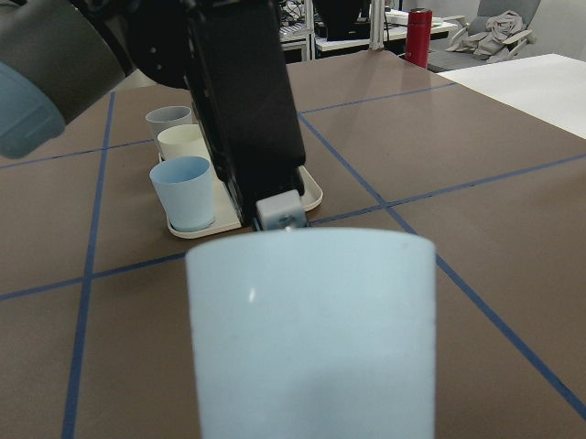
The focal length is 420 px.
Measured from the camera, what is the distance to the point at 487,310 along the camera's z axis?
0.42 meters

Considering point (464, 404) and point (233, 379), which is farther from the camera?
point (464, 404)

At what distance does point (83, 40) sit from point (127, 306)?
0.33 m

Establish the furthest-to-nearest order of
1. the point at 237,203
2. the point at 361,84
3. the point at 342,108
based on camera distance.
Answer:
the point at 361,84 → the point at 342,108 → the point at 237,203

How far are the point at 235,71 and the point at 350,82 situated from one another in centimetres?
94.2

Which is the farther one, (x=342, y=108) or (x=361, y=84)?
(x=361, y=84)

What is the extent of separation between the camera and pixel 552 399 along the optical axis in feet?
1.12

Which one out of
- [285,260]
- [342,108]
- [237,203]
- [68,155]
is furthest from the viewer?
[342,108]

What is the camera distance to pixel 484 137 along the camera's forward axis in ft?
2.45

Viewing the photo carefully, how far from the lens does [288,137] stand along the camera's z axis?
0.606ft

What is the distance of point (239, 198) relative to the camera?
0.20 metres

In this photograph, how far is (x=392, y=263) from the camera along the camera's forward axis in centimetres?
13.3

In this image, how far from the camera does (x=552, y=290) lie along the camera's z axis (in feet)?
1.44

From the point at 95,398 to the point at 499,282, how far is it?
1.360 ft

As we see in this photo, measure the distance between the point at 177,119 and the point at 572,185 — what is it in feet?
1.98

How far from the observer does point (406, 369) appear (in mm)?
134

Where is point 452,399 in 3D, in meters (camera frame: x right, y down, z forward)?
(0.131, 0.150, 0.349)

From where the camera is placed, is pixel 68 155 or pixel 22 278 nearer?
pixel 22 278

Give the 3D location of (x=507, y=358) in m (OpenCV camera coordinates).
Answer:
(0.190, 0.125, 0.376)

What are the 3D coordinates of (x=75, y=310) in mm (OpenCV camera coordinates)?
(-240, 102, 465)

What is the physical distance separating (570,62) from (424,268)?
5.242 ft

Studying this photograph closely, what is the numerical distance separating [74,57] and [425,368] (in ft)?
0.70

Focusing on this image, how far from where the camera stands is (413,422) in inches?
5.32
